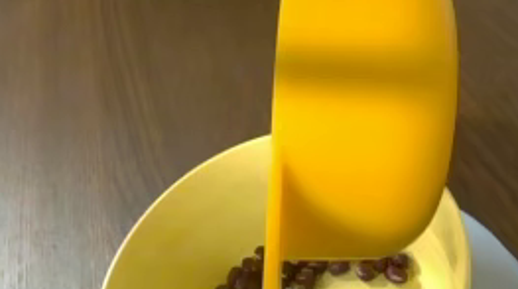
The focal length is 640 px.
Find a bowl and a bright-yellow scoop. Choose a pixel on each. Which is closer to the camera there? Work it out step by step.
Bowl: pixel (197, 232), depth ≈ 24.3 cm
Bright-yellow scoop: pixel (369, 40), depth ≈ 10.0 cm
Comparison: 10.0 < 24.3
Closer to the camera: bright-yellow scoop
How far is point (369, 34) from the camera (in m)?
0.100
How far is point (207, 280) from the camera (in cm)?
24.5
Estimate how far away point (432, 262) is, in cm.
21.4
